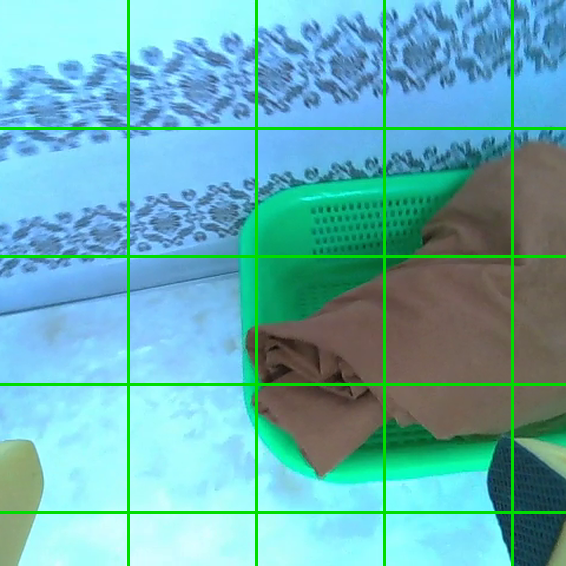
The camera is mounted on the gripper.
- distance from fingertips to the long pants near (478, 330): 22.0 centimetres
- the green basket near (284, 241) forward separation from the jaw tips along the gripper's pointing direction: 35.0 centimetres
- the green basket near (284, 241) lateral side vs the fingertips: right
